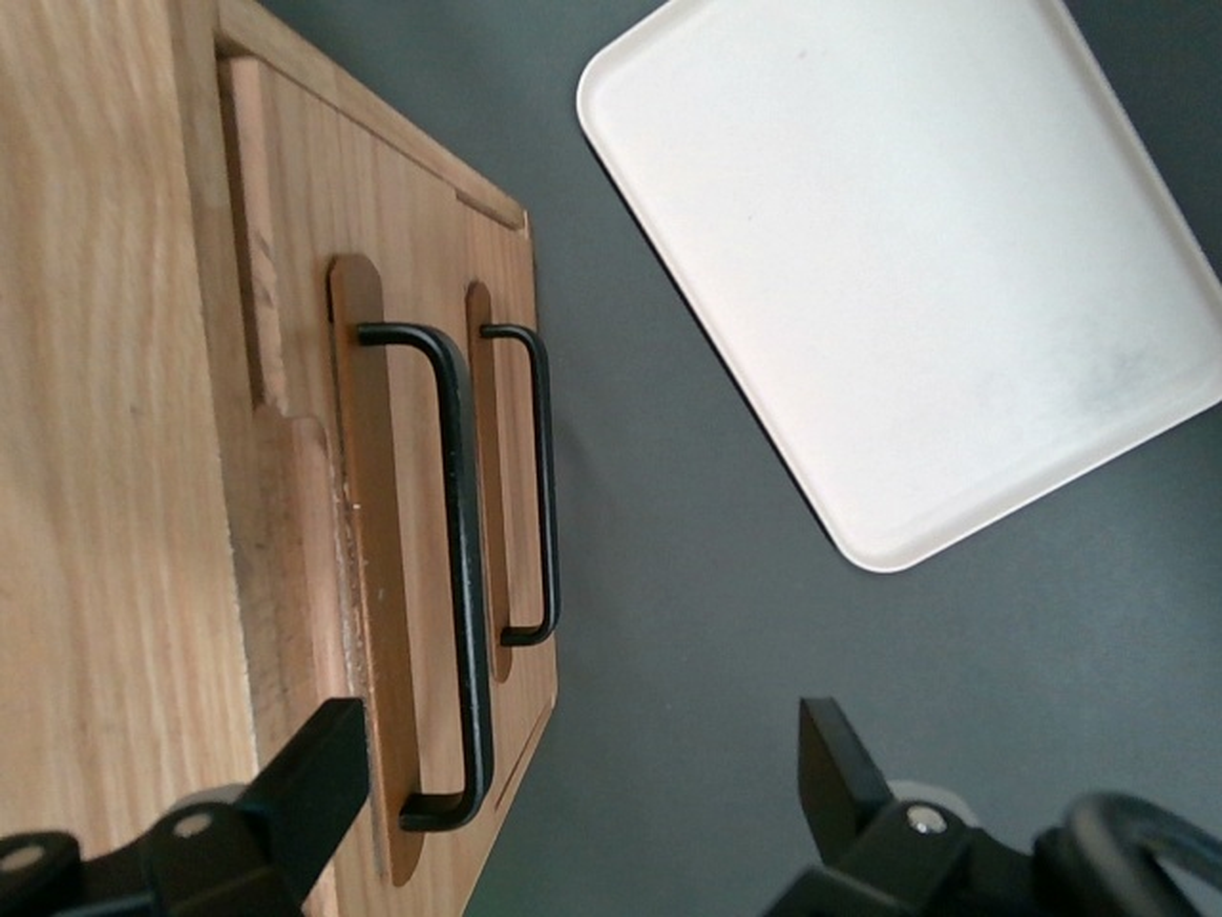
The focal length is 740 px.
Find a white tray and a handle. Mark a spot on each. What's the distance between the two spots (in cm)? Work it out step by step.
White tray: at (909, 214), depth: about 45.3 cm
Handle: at (426, 810), depth: about 25.0 cm
Offset in the image plane: about 36.6 cm
Depth offset = 45.3 - 25.0 = 20.3 cm
Straight-line distance = sqrt(offset in the image plane^2 + depth offset^2) = sqrt(36.6^2 + 20.3^2) = 41.9 cm
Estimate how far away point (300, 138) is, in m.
0.202
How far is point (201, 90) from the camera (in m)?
0.169
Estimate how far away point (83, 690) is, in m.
0.189
